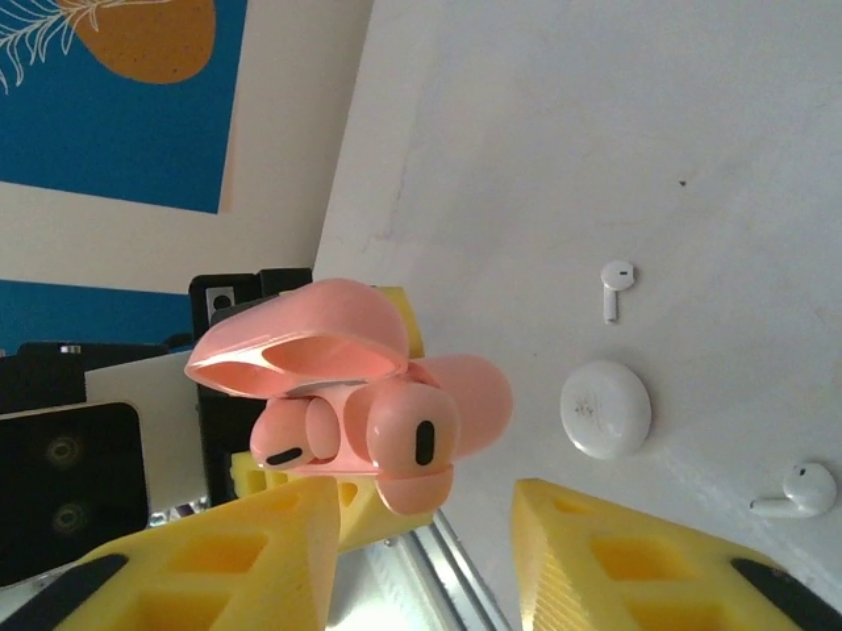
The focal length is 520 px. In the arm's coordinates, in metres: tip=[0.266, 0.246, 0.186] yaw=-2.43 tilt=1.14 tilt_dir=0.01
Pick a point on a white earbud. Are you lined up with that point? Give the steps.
White earbud: at (808, 483)
Going straight down, the gripper lands at: (425, 500)
Error right in the image ≈ -0.012 m (measured in the arm's xy plane; from this camera angle, the point appears right of the landing spot)
Error up in the image ≈ -0.012 m (measured in the arm's xy plane; from this camera angle, the point appears above the landing spot)
Image right, in the arm's axes = (cos(yaw), sin(yaw)) = (cos(-2.43), sin(-2.43)) = (-0.757, -0.653)
Image up, in the arm's axes = (-sin(yaw), cos(yaw)) = (0.653, -0.757)
Move = error right × image right + error up × image up = -0.012 × (-0.757, -0.653) + (-0.012) × (0.653, -0.757) = (0.001, 0.017) m
New position = tip + move = (0.266, 0.246) + (0.001, 0.017) = (0.267, 0.263) m
Distance to move = √(0.001² + 0.017²) = 0.017 m
Lined up (within 0.02 m)? 0.017 < 0.02, so yes
